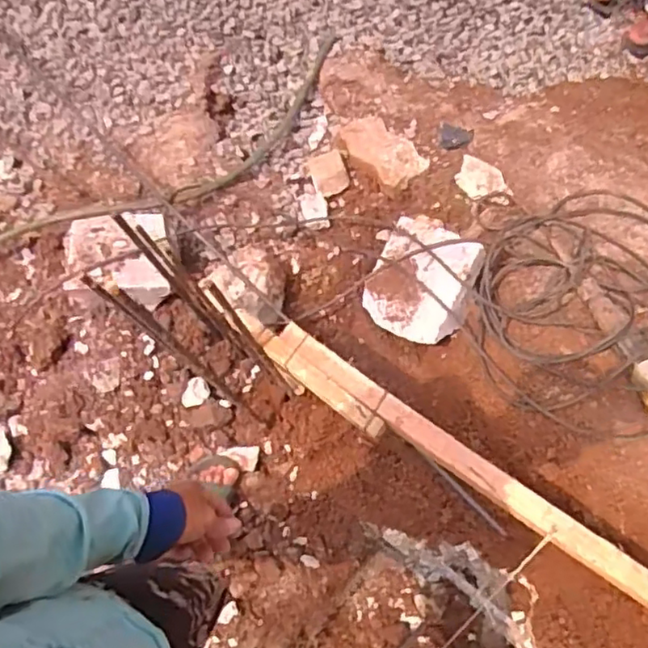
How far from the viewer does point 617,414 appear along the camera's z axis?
100.9 cm

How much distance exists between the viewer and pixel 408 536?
1209 mm

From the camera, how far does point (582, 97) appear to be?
1.343 m

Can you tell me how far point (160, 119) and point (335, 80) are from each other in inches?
15.83

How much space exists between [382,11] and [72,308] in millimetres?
1024

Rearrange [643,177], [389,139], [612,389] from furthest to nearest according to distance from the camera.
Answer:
[389,139] → [643,177] → [612,389]

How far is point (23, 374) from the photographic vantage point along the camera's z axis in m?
1.341

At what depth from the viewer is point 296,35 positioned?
1.507 m

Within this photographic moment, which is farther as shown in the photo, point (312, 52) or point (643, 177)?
point (312, 52)

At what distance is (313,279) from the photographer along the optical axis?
1.341 m

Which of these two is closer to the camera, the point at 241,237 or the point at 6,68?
the point at 241,237

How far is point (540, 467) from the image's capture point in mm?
1005

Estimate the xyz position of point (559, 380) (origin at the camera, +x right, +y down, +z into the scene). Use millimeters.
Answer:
(427, 104, 1075)

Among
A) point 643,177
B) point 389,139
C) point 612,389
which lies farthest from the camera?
point 389,139

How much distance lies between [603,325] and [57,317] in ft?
3.429

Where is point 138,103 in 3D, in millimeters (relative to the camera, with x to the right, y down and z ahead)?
(-399, -482, 1448)

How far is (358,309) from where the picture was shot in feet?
4.184

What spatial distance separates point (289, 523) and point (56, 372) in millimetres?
542

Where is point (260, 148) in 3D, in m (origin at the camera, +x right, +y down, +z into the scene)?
(-0.136, -0.396, 1.452)

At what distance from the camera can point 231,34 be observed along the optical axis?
58.59 inches

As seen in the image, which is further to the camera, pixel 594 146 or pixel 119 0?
pixel 119 0

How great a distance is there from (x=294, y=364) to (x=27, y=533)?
603 mm

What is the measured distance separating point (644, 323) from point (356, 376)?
55.7cm
